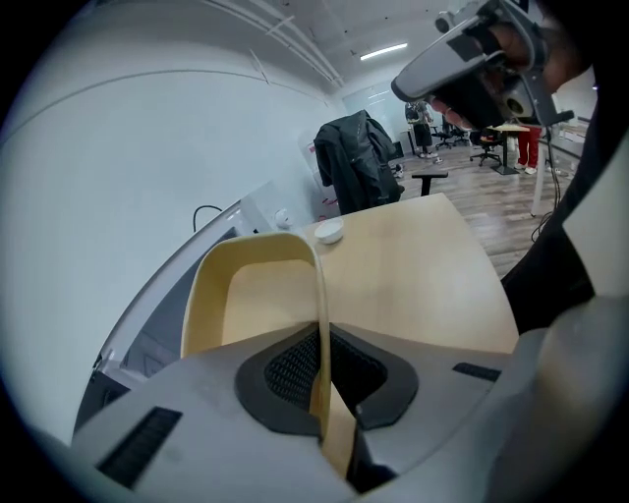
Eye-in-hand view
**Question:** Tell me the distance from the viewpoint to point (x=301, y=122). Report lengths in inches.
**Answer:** 61.9 inches

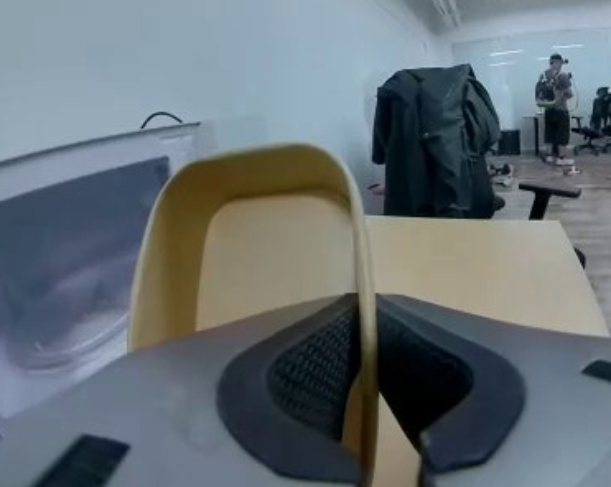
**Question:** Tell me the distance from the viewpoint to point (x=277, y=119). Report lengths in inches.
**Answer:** 39.2 inches

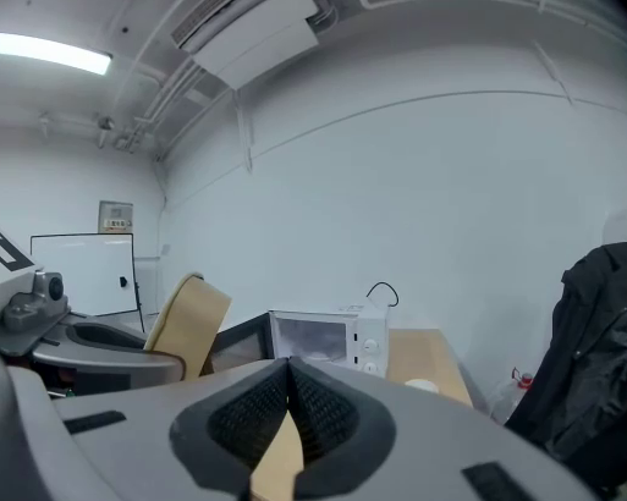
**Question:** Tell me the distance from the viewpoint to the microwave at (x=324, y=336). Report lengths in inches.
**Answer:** 26.7 inches

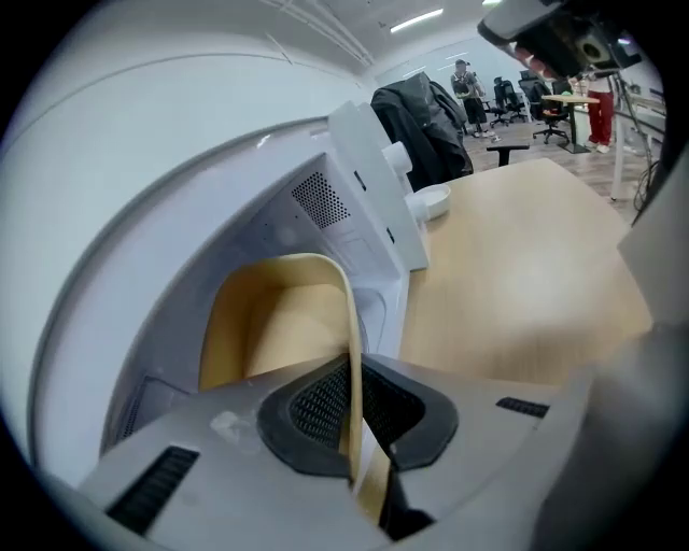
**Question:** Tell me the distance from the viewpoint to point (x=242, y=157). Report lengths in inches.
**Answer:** 2.7 inches

